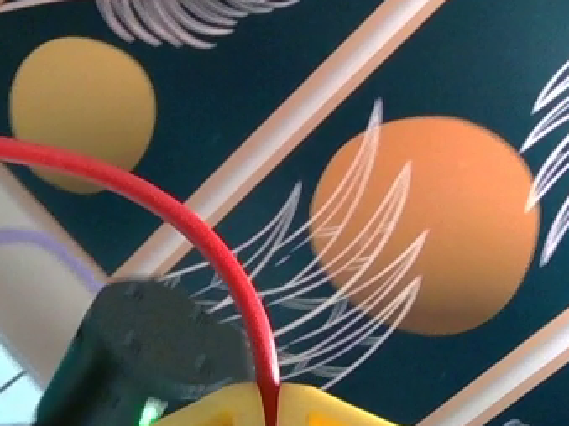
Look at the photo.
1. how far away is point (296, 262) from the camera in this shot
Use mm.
728 mm
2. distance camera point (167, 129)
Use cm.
72.5 cm
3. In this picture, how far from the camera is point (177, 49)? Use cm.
70.4 cm
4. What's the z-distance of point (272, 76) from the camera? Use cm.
69.0 cm
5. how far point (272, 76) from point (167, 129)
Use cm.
13.3 cm
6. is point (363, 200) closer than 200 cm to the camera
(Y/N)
Y
